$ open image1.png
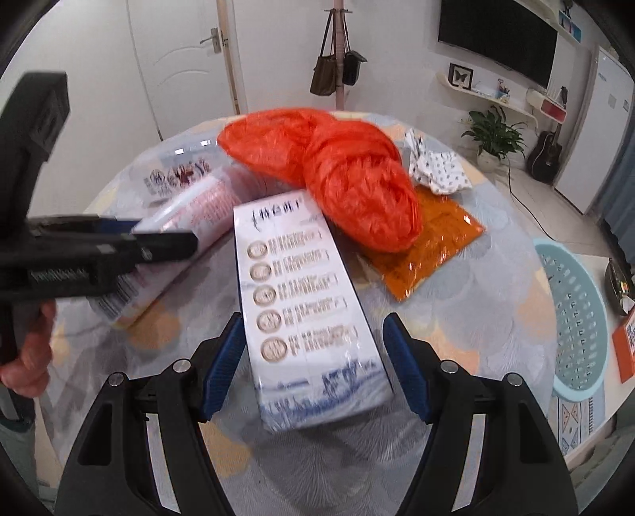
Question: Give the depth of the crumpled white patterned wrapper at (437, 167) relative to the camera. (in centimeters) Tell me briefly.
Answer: Close to 20.8 cm.

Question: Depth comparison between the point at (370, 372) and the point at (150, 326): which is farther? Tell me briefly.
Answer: The point at (150, 326) is farther.

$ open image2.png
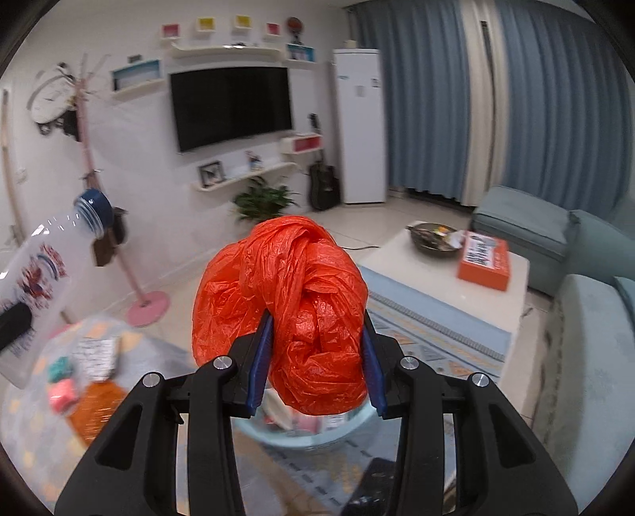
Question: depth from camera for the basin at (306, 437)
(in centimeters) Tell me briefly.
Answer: Its depth is about 23.7 cm.

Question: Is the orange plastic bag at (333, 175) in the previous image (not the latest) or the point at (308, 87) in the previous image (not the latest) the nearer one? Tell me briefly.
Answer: The orange plastic bag at (333, 175) in the previous image (not the latest) sits closer.

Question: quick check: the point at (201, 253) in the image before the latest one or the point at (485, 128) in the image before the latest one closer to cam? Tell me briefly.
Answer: That's the point at (201, 253) in the image before the latest one.

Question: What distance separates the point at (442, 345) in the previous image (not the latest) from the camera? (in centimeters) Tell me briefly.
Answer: About 12.7 cm from the camera.

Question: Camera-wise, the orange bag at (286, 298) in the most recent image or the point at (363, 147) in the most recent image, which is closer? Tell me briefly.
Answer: The orange bag at (286, 298) in the most recent image.

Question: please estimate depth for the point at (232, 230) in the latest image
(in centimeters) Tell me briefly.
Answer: The point at (232, 230) in the latest image sits about 198.2 cm away.

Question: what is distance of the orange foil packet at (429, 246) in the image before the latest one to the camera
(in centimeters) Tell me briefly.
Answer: It's 16.0 cm away.

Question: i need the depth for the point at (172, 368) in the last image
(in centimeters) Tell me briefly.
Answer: That's 24.7 cm.

